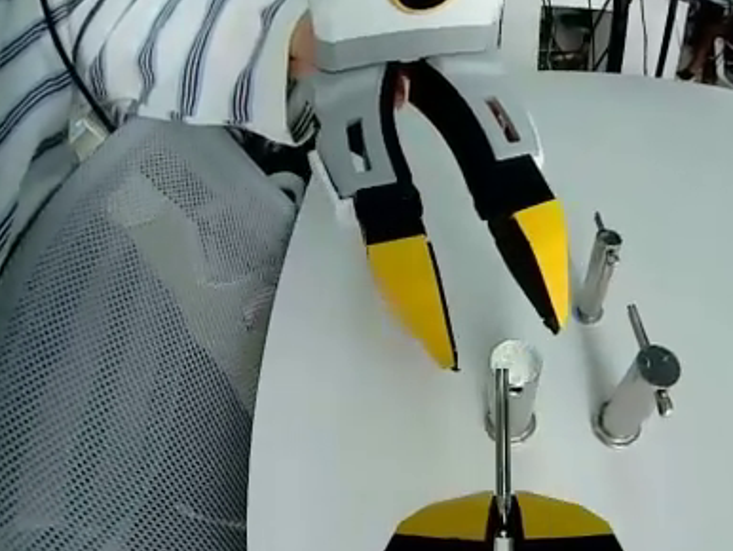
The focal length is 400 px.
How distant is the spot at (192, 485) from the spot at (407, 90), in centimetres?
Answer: 24.7 cm.
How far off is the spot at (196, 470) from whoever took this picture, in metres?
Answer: 0.214 m.
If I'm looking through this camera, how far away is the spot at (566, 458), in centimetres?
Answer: 16.0 cm.
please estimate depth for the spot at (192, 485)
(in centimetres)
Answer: 20.7 cm.
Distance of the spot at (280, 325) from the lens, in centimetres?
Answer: 26.7 cm.
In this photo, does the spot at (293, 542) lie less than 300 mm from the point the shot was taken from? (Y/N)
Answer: Y.
